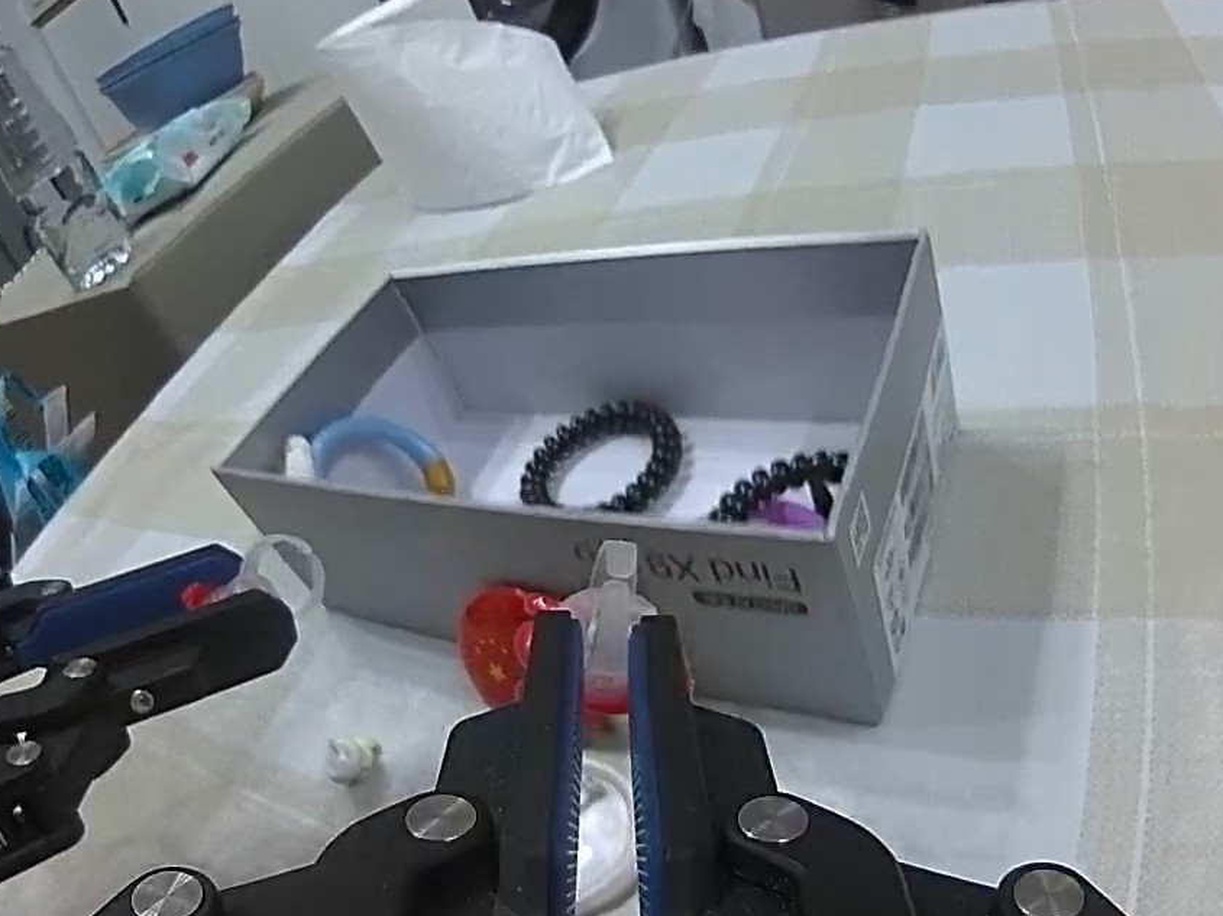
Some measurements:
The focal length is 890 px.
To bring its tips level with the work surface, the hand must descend 7.2 cm.
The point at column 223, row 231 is 2.9 cm above the work surface.
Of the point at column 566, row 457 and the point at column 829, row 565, the point at column 566, row 457 is lower.
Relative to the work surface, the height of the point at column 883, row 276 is 5.2 cm.
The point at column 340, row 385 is 5.0 cm above the work surface.
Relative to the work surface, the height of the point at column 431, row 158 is 3.4 cm.
